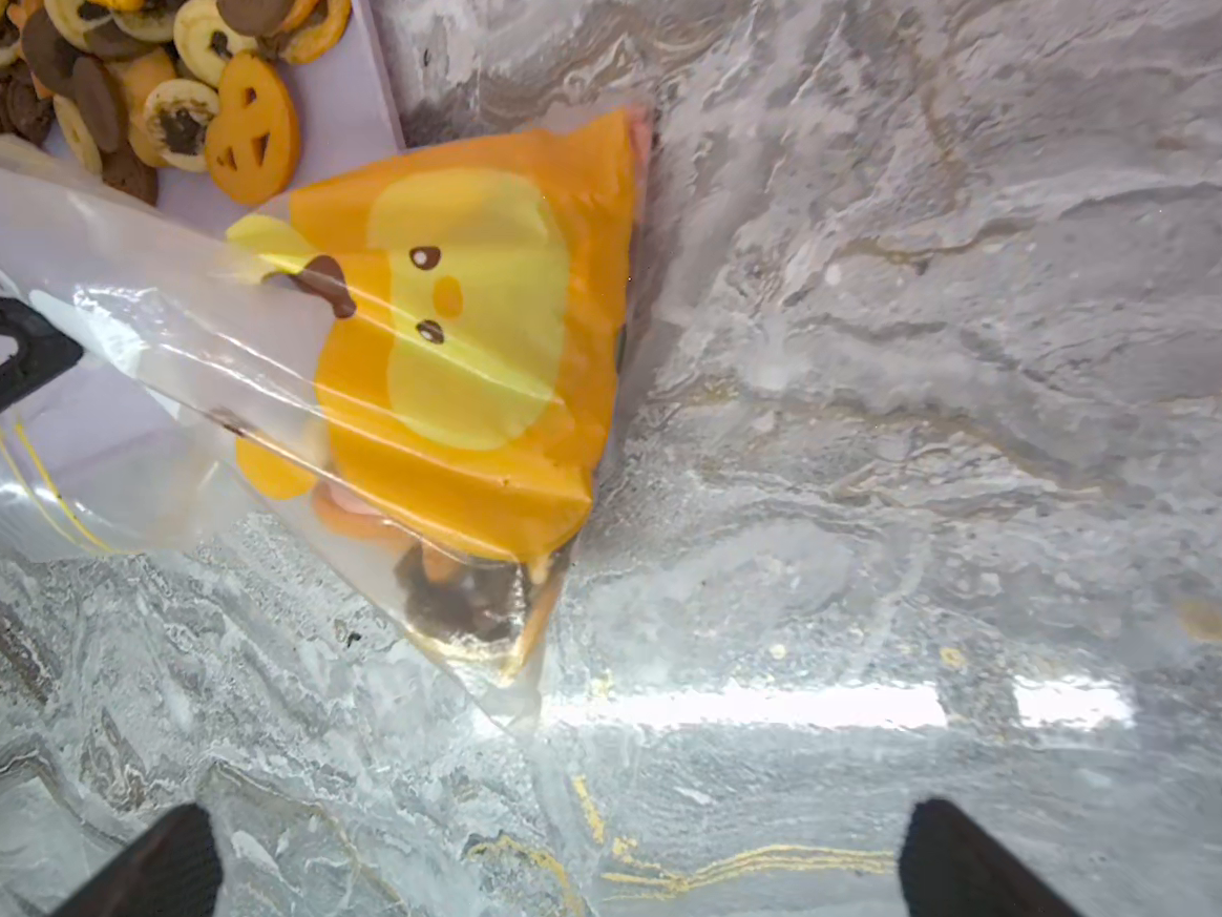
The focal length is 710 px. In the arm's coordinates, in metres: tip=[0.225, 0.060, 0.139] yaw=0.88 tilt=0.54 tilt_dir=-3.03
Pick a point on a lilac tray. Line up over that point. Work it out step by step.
Lilac tray: pixel (350, 127)
Spot straight below the gripper: (726, 578)
Gap right in the image ≈ -0.133 m
Gap up in the image ≈ 0.138 m
Image right, in the arm's axes = (cos(yaw), sin(yaw)) = (cos(0.88), sin(0.88)) = (0.637, 0.771)
Image up, in the arm's axes = (-sin(yaw), cos(yaw)) = (-0.771, 0.637)
Move = gap right · image right + gap up · image up = -0.133 · (0.637, 0.771) + 0.138 · (-0.771, 0.637) = (-0.191, -0.015) m
New position = tip + move = (0.225, 0.060) + (-0.191, -0.015) = (0.034, 0.045) m
Distance to move = √((-0.191)² + (-0.015)²) = 0.192 m
Lined up already (within 0.02 m)? 0.192 ≥ 0.02, so no
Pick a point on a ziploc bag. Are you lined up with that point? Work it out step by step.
Ziploc bag: pixel (371, 351)
Spot straight below the gripper: (726, 578)
Gap right in the image ≈ -0.081 m
Gap up in the image ≈ 0.063 m
Image right, in the arm's axes = (cos(yaw), sin(yaw)) = (cos(0.88), sin(0.88)) = (0.637, 0.771)
Image up, in the arm's axes = (-sin(yaw), cos(yaw)) = (-0.771, 0.637)
Move = gap right · image right + gap up · image up = -0.081 · (0.637, 0.771) + 0.063 · (-0.771, 0.637) = (-0.100, -0.022) m
New position = tip + move = (0.225, 0.060) + (-0.100, -0.022) = (0.125, 0.038) m
Distance to move = √((-0.100)² + (-0.022)²) = 0.102 m
Lined up (within 0.02 m)? 0.102 ≥ 0.02, so no
